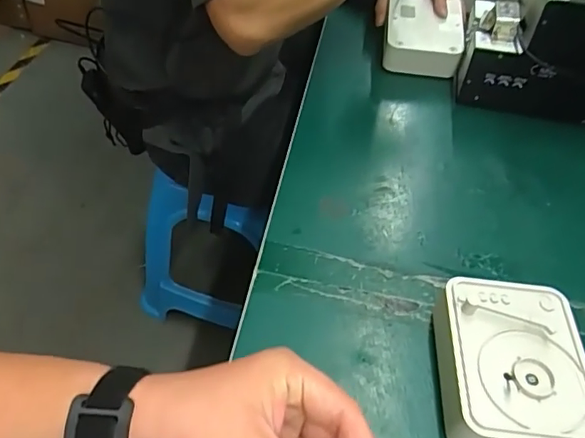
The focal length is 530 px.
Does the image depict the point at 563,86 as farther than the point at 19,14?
No

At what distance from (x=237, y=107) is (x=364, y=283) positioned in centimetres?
39.4

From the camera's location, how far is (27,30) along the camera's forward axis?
5.886 feet

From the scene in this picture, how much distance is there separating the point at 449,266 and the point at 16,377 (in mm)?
363

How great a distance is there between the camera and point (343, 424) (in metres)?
0.30

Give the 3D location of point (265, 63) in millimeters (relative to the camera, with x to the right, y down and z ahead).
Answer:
(-43, -248, 825)

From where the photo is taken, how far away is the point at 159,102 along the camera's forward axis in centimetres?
76.8

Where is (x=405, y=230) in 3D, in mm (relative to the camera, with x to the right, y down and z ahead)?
(110, 11, 523)

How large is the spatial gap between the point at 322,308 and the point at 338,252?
6.2 cm

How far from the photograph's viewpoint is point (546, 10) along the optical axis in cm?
55.5

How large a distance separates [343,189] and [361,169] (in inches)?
1.48

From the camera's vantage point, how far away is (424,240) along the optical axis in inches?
20.26

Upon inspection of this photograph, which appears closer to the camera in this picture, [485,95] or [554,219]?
[554,219]

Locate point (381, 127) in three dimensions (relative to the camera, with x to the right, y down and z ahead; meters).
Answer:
(0.105, -0.108, 0.620)

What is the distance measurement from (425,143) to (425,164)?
3.7 cm

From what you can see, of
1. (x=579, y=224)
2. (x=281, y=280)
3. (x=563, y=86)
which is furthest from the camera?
(x=563, y=86)

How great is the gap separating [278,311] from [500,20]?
42.3cm

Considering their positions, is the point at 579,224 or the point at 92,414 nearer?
the point at 92,414

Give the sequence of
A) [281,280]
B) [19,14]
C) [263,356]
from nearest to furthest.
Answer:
[263,356]
[281,280]
[19,14]

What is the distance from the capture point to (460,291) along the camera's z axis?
42.6cm

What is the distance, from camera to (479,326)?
409 millimetres

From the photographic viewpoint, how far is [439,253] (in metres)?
0.50

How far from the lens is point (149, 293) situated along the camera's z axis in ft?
3.65
